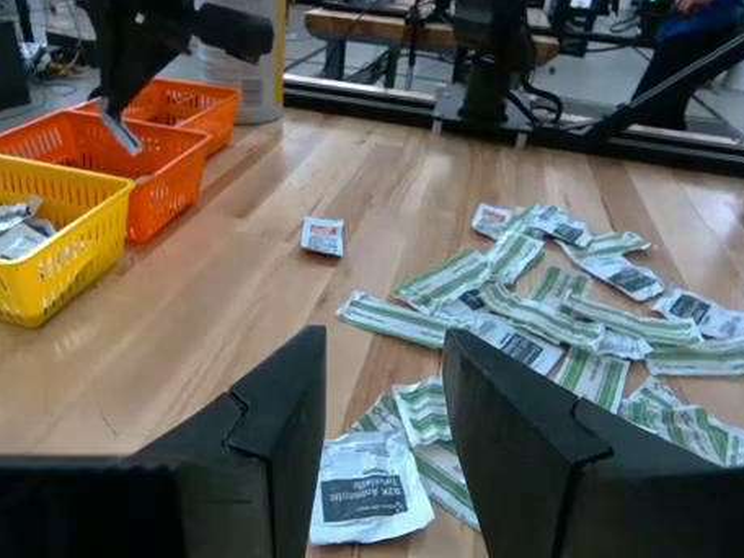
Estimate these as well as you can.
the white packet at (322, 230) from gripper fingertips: 0.34 m
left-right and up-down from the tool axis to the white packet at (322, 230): left: 0.03 m, down: 0.07 m
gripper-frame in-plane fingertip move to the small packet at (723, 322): right: 0.26 m, down: 0.11 m
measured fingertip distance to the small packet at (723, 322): 0.37 m
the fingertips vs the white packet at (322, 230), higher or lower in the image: lower
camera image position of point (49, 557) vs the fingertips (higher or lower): lower
